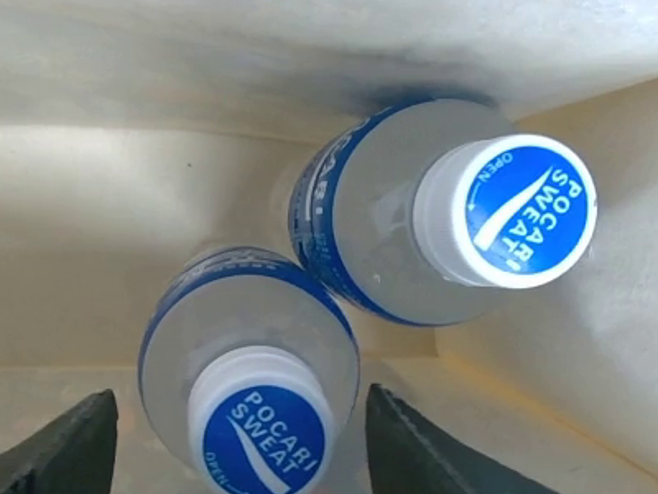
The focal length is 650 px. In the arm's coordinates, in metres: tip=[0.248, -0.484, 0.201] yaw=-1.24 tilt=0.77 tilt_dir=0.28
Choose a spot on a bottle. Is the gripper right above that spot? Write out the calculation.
Bottle: pixel (249, 369)
Where the gripper would land: (239, 407)
Gap right in the image: about 0.001 m
Gap up in the image: about 0.012 m
Image right, in the arm's axes = (cos(yaw), sin(yaw)) = (cos(-1.24), sin(-1.24)) = (0.325, -0.946)
Image up, in the arm's axes = (-sin(yaw), cos(yaw)) = (0.946, 0.325)
Move = gap right * image right + gap up * image up = 0.001 * (0.325, -0.946) + 0.012 * (0.946, 0.325) = (0.012, 0.003) m
Target = tip + move = (0.248, -0.484) + (0.012, 0.003) = (0.260, -0.481) m
Distance to move = sqrt(0.012^2 + 0.003^2) = 0.012 m
Lined up (within 0.02 m)? 0.012 < 0.02, so yes
